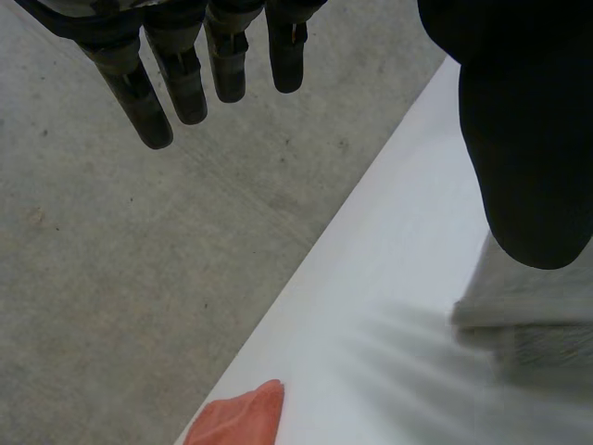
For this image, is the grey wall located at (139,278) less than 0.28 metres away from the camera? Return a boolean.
False

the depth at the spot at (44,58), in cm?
I'd say 60.2 centimetres.

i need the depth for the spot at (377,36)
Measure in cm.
Its depth is about 80.4 centimetres.

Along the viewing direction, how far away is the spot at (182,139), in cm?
Roughly 66.4 centimetres.

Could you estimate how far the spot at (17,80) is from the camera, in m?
Around 0.588 metres.

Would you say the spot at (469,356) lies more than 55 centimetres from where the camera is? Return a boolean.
False

